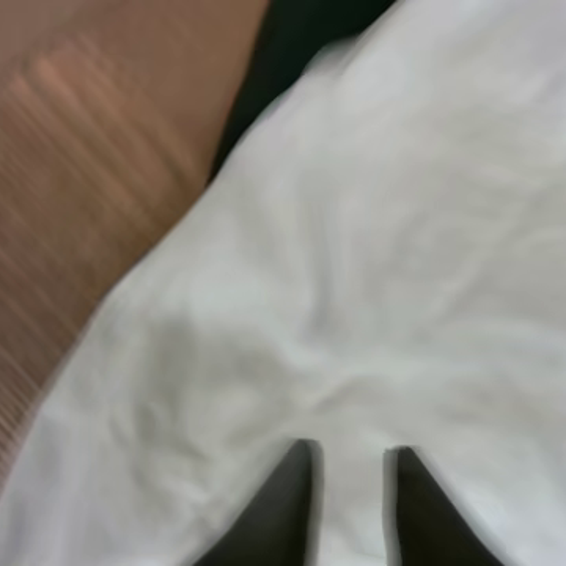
the pale cloth near (x=503, y=266) side relative to gripper (left/right) = Right
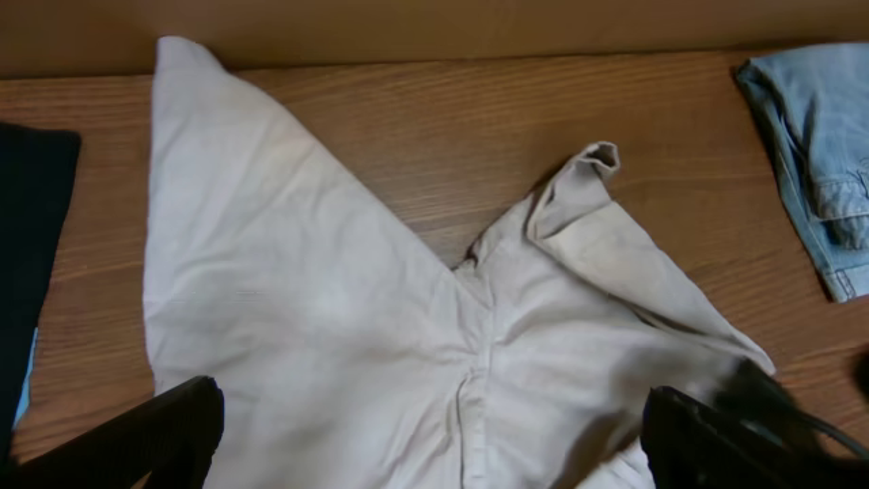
the black garment near (x=37, y=151) side relative to gripper (left/right) = Left
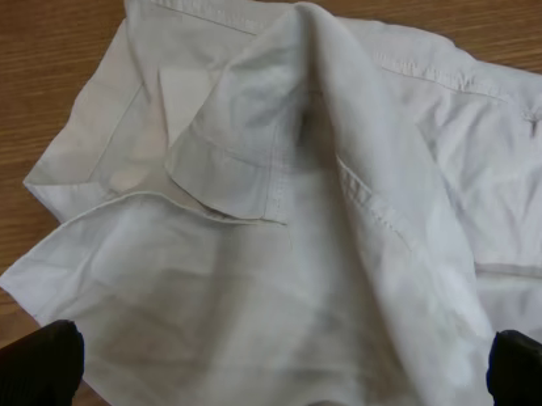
the pale cloth near (x=248, y=173) side relative to gripper (left/right) = Left
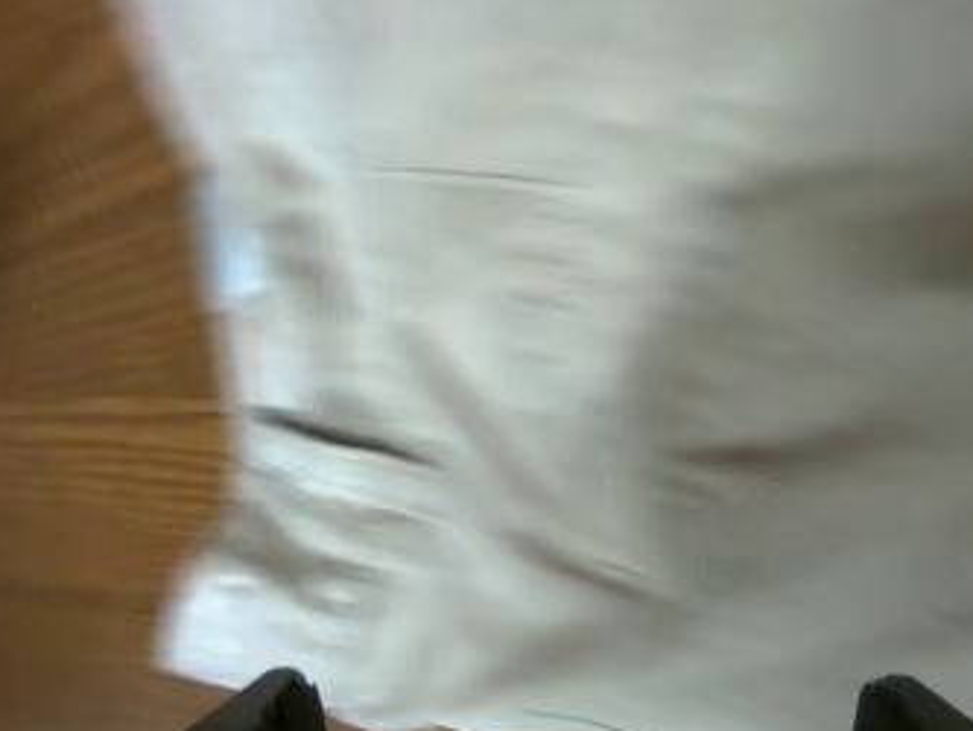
the pale cloth near (x=875, y=220) side relative to gripper (left/right) = Right
